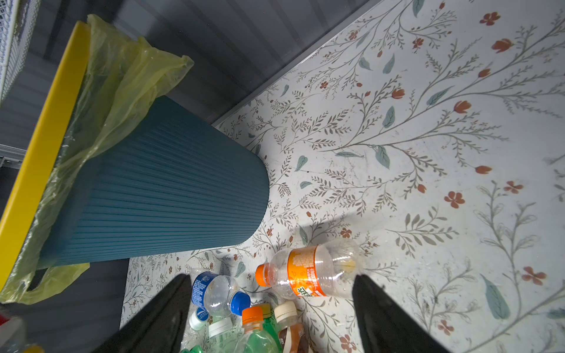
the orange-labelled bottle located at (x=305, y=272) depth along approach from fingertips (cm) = 10.4
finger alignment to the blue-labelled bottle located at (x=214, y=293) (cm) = left by 9.8, then down by 24.5
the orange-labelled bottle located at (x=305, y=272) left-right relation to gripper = right
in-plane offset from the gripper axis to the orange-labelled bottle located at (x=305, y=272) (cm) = right by 4.3, then down by 12.6
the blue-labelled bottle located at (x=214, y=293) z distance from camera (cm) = 34.6
